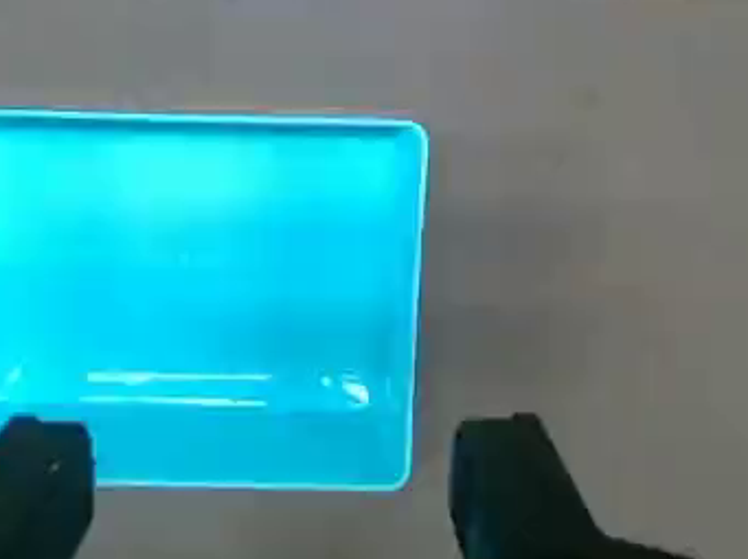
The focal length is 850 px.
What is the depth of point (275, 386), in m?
0.638
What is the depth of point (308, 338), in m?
0.633
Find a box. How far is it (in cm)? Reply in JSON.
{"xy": [159, 288], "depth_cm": 62.5}
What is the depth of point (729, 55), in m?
0.613
